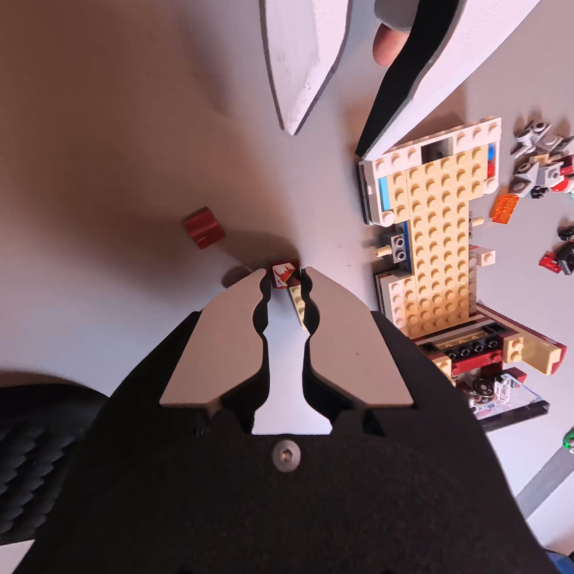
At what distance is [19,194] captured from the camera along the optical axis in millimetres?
119

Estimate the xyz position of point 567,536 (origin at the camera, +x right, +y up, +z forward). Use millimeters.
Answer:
(379, -336, 325)

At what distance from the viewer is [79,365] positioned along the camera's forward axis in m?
0.155

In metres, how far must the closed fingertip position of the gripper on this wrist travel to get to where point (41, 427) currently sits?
0.174

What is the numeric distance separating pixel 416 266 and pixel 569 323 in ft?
0.536

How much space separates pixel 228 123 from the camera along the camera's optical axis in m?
0.118

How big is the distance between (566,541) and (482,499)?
1.776 ft

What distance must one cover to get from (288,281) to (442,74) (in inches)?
4.00

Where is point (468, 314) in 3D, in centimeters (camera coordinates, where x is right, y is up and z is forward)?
(11.6, -1.7, 15.4)

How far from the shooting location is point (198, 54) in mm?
108

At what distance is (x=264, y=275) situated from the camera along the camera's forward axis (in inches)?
4.64

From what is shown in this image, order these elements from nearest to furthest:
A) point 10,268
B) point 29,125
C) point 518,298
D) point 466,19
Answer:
point 466,19
point 29,125
point 10,268
point 518,298

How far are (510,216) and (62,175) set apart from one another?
0.834ft

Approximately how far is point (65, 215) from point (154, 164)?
0.176 feet

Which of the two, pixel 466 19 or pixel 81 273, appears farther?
pixel 81 273

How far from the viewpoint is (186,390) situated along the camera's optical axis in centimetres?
6.6

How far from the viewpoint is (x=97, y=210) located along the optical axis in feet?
0.411

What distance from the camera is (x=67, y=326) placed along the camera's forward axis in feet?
0.476

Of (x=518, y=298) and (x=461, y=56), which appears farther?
(x=518, y=298)

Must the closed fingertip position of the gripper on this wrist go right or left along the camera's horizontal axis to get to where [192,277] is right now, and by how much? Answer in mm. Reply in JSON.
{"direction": "left", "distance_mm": 56}

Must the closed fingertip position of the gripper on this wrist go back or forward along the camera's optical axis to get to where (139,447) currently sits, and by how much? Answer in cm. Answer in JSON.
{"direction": "back", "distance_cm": 9.0}

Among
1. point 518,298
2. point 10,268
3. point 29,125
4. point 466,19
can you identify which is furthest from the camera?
point 518,298

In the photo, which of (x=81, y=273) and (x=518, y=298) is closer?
(x=81, y=273)

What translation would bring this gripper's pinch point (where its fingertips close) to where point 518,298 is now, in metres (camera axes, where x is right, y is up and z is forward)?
(0.169, -0.017, 0.031)

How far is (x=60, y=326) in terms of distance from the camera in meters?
0.145

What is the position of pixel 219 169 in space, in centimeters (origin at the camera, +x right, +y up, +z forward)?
(-3.5, 6.1, 12.5)

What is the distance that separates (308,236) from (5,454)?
0.749ft
